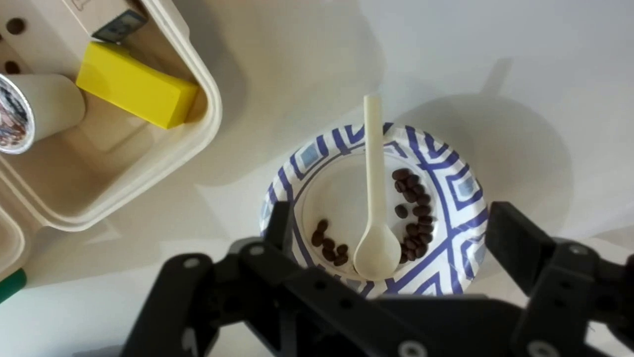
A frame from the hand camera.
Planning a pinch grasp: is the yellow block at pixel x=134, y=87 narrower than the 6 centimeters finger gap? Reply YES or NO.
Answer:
YES
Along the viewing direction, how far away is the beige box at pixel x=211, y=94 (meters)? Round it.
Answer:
about 0.22 meters
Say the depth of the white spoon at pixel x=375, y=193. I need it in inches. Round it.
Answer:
about 9 inches
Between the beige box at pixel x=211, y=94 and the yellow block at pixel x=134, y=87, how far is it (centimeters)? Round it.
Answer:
about 5 centimeters
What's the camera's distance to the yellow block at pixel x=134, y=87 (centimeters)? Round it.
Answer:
about 22 centimeters
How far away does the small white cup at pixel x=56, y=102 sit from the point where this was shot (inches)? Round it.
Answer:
about 9 inches
